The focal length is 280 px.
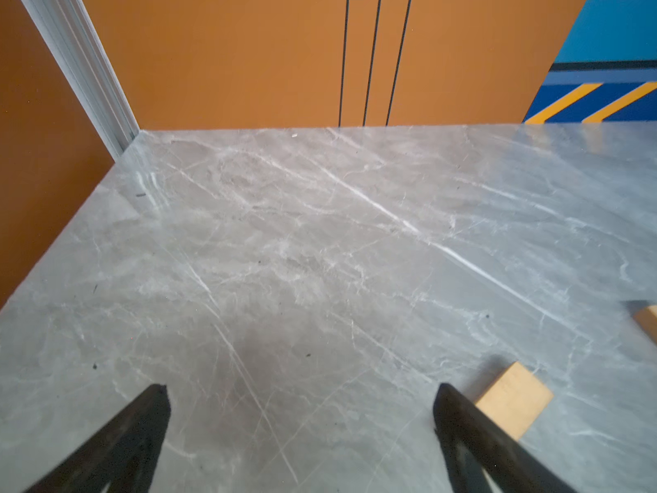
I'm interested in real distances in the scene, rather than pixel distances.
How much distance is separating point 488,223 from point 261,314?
0.823 feet

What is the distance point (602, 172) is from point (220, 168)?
1.585ft

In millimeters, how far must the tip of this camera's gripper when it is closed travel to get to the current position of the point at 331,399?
115

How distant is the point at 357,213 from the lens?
315 mm

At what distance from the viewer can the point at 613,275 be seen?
0.275 meters

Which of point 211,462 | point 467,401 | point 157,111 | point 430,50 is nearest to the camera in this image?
point 467,401

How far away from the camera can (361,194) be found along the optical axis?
13.21 inches

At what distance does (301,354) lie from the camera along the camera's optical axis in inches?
8.44

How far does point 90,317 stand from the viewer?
222mm

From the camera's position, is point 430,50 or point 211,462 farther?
point 430,50

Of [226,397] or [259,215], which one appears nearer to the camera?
[226,397]

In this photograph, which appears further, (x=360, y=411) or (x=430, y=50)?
(x=430, y=50)

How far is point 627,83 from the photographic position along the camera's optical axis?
0.421 meters

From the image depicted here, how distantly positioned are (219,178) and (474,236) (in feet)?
1.000

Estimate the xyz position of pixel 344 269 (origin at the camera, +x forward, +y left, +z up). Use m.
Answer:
(0.267, -0.013, -0.020)

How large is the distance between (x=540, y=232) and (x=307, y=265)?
0.241m

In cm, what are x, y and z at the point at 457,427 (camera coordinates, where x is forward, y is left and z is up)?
(8.8, -3.8, -5.0)

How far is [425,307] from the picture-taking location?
24.6cm

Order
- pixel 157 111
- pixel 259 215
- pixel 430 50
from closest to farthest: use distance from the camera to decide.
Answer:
pixel 259 215, pixel 430 50, pixel 157 111

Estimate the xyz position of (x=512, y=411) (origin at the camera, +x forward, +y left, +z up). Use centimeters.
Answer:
(18.7, -11.3, -9.6)

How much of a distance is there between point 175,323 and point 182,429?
7.7 centimetres

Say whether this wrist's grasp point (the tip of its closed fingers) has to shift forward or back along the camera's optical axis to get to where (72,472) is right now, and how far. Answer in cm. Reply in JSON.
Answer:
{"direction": "back", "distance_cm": 3.9}

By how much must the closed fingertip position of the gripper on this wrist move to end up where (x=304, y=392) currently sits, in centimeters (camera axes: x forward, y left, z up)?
(10.4, 0.8, -4.8)

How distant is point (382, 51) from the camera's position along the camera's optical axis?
36.9cm

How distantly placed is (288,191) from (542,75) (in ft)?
1.249

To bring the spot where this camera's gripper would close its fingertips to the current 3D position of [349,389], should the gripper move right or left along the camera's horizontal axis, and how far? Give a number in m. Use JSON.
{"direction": "right", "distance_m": 0.024}

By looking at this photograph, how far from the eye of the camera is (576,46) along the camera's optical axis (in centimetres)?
38.3
